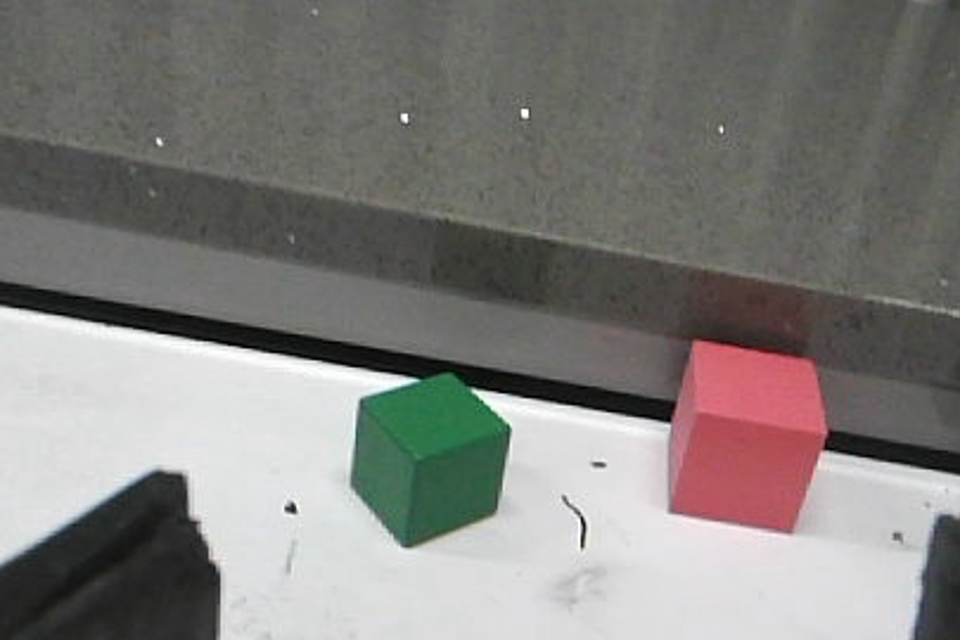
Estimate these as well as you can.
Check whether the width of the green cube @ (432, 446) is under 20 centimetres. Return a boolean.
Answer:
True
Width across the red cube @ (747, 423), please.
Answer:
~6.7 centimetres
How much is the distance from the green cube @ (432, 446) to the red cube @ (747, 423)?
Answer:
~13.8 centimetres
